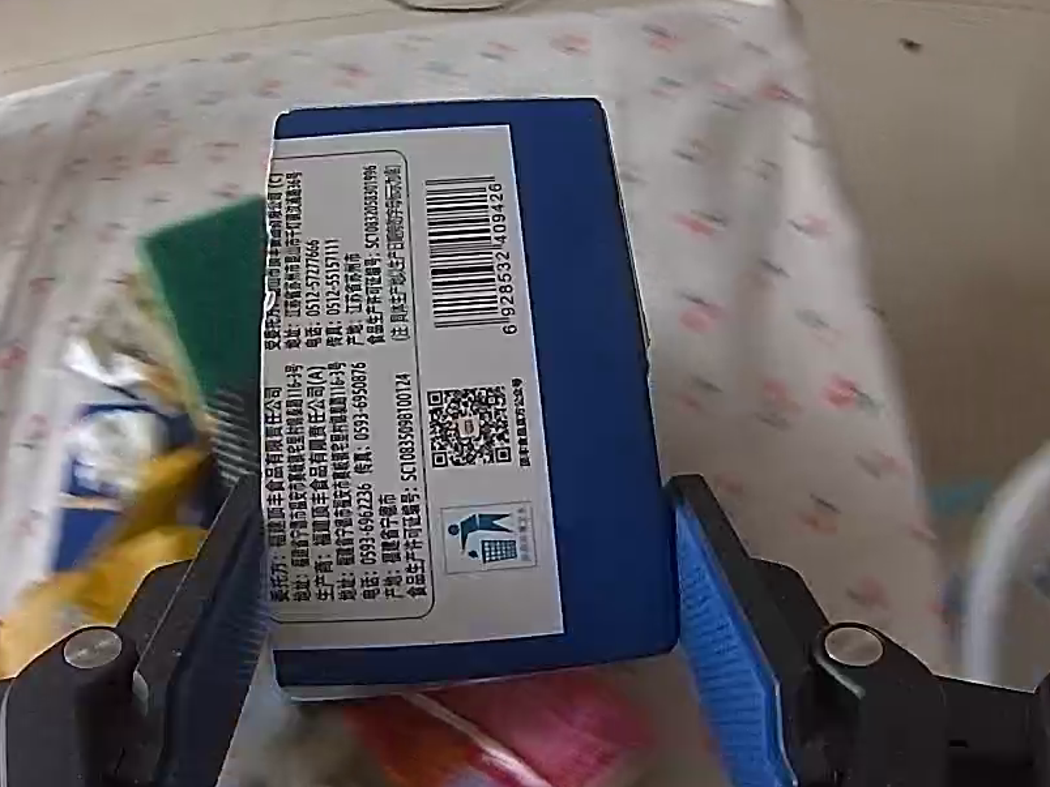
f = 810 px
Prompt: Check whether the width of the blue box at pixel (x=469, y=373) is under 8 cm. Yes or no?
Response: yes

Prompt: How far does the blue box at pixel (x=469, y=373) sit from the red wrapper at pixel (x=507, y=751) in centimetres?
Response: about 14.5 cm

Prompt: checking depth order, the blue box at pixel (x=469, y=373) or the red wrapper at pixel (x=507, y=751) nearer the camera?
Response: the blue box

